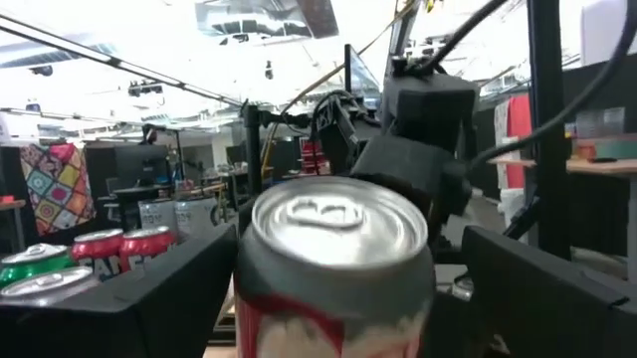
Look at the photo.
If the camera turned toward the green can @ 45,258 and badly overshot, from which edge of the view would the green can @ 45,258 leave, right or left?
[a] left [b] right
[b] right
If you reflected this image in a mirror held along its side edge, would the reflection show the silver Diet Coke can @ 334,281 to the left or right of the green can @ 45,258?
[a] left [b] right
[a] left
Wedging a spacer between the red Fanta can @ 146,243 and the silver Diet Coke can @ 334,281, should it be placed just right or left of the silver Diet Coke can @ 334,281 in the image?
[a] right [b] left
[b] left
Rotate the picture 90 degrees clockwise: which edge, top or bottom, is the red Fanta can @ 146,243 now closer to?
[a] top [b] bottom
[a] top
